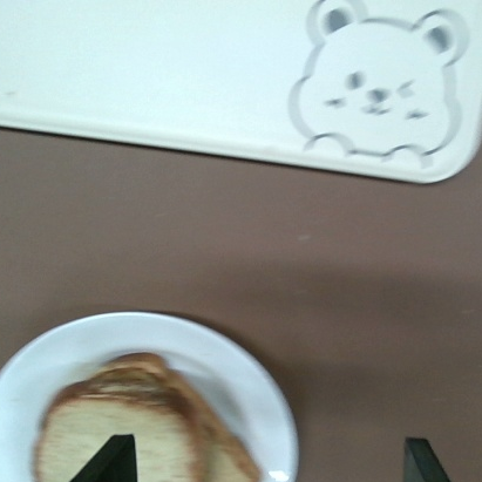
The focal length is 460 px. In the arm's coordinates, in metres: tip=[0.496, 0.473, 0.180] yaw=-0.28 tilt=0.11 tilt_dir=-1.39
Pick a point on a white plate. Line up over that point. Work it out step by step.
White plate: pixel (62, 357)
Spot straight below the gripper: (275, 309)
Offset right in the picture ≈ -0.148 m
Offset up in the picture ≈ -0.021 m
Picture right, in the arm's axes = (cos(yaw), sin(yaw)) = (cos(-0.28), sin(-0.28)) = (0.961, -0.276)
Picture up, in the arm's axes = (-sin(yaw), cos(yaw)) = (0.276, 0.961)
Move = offset right · picture right + offset up · picture up = -0.148 · (0.961, -0.276) + (-0.021) · (0.276, 0.961) = (-0.148, 0.021) m
New position = tip + move = (0.496, 0.473) + (-0.148, 0.021) = (0.348, 0.494) m
Distance to move = √((-0.148)² + 0.021²) = 0.149 m
Lined up before the move (within 0.02 m)? 0.149 ≥ 0.02, so no
